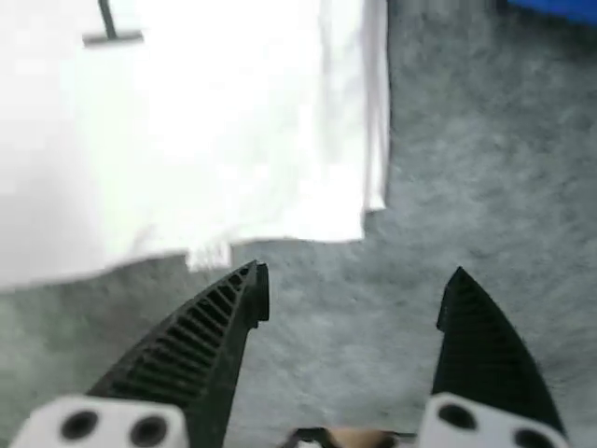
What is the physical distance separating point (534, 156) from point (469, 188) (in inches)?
0.91

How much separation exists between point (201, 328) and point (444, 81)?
10.5cm

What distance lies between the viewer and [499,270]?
6.79 inches

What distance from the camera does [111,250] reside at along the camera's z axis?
17.8cm

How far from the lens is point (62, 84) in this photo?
0.463 ft

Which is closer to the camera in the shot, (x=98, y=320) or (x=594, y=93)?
(x=594, y=93)

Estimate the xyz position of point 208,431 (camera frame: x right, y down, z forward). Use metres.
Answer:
(-0.017, 0.043, 0.085)

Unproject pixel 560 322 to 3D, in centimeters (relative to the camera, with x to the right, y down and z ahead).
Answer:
(11.6, 4.6, 18.5)

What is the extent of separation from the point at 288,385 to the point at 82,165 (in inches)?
5.66

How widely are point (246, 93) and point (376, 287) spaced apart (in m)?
0.10

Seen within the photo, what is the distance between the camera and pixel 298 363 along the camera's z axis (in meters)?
0.21

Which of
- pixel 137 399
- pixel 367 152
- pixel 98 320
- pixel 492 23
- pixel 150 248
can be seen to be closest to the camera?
pixel 137 399

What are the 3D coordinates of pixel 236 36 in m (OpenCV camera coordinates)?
(-0.018, -0.056, 0.131)

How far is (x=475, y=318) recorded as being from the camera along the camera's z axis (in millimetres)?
102

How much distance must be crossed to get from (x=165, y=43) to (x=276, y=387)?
0.17 meters

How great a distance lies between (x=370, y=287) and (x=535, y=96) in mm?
93

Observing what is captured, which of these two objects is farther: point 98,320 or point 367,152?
point 98,320

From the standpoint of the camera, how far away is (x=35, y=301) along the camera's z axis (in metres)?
0.20

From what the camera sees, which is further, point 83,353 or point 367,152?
point 83,353

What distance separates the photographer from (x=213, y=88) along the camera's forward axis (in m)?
0.14

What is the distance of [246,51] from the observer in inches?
5.23

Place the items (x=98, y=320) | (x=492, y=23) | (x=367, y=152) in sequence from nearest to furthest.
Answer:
(x=492, y=23) < (x=367, y=152) < (x=98, y=320)

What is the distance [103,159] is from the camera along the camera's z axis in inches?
6.09
